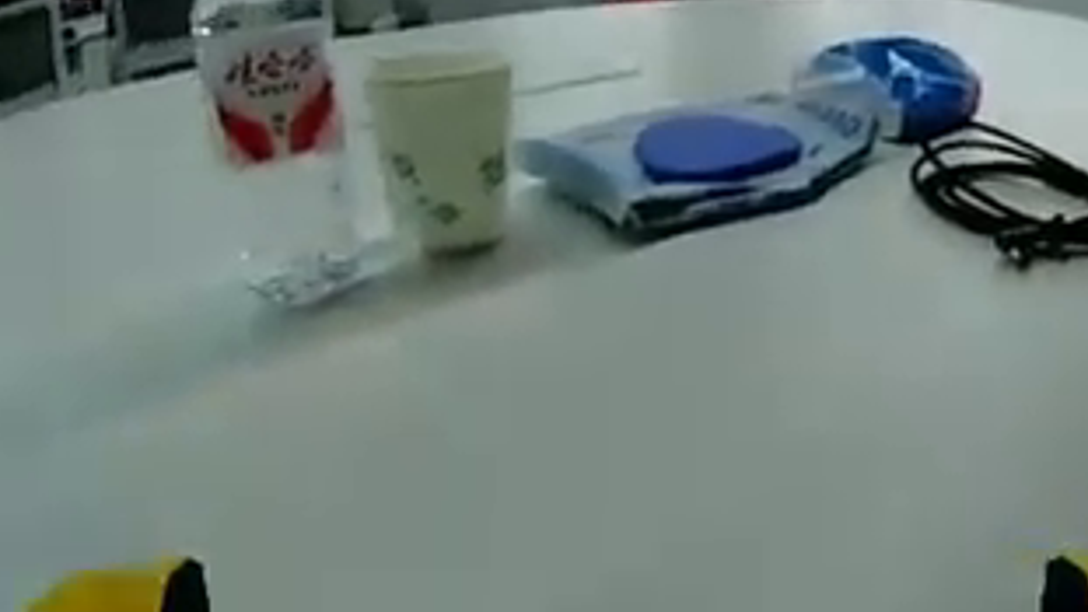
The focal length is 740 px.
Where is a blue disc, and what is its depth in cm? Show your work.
Pixel: (711, 155)
Endpoints: (634, 146), (802, 146)
Size in pixels = 802 - 634 = 168 px
Actual size ≈ 9.9 cm
Depth = focal length × actual size / size in pixels = 740 × 9.9 / 168 = 43.6 cm
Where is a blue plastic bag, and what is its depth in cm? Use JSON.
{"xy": [897, 85], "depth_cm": 50.7}
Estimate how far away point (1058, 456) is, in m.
0.190
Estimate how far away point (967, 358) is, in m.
0.243
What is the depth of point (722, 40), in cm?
93.5
